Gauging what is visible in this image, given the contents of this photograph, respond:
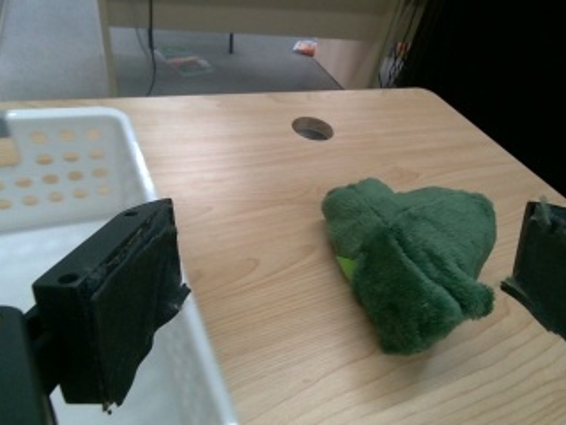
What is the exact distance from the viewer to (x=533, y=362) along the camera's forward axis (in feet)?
0.869

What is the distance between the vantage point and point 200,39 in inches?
85.08

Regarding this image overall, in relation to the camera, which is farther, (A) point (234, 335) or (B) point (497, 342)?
(B) point (497, 342)

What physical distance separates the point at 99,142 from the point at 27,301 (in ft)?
0.354

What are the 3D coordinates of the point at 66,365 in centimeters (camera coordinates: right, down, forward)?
(-3.6, 2.6, 6.7)

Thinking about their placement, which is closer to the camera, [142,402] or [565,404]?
[142,402]

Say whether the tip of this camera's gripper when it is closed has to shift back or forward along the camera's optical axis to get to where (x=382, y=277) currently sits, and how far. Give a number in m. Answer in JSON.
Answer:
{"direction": "forward", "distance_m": 0.129}

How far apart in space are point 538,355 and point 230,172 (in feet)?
0.954

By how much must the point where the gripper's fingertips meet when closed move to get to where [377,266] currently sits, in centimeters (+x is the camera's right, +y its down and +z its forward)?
(4.5, 2.8, 13.5)

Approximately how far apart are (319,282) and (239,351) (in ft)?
0.260

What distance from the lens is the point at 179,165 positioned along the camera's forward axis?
35.6 cm

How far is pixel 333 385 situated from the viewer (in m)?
0.232

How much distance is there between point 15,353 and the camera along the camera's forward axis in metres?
0.055

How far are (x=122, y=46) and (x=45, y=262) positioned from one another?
1957 millimetres

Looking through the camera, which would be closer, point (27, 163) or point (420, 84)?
point (27, 163)

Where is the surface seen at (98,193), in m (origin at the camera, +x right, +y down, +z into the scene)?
(-0.132, -0.013, 0.284)

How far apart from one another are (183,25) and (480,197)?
1399 millimetres

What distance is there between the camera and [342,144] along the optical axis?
0.431m

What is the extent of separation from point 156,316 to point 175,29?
60.01 inches

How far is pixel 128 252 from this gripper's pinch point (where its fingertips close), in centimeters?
6.0

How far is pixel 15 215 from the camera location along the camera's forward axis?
0.269 meters

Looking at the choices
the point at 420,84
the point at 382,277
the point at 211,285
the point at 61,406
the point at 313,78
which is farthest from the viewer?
the point at 313,78

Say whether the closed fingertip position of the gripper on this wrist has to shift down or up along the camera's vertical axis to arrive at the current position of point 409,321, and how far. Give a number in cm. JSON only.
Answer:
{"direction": "down", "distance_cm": 5.6}

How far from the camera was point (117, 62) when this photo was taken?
1.793 m

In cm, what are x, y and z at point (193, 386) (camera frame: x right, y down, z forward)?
(-3.8, 7.5, 16.7)

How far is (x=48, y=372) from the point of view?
6.4cm

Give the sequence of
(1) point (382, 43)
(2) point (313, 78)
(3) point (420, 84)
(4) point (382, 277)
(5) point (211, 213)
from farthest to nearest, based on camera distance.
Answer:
(2) point (313, 78) → (1) point (382, 43) → (3) point (420, 84) → (5) point (211, 213) → (4) point (382, 277)
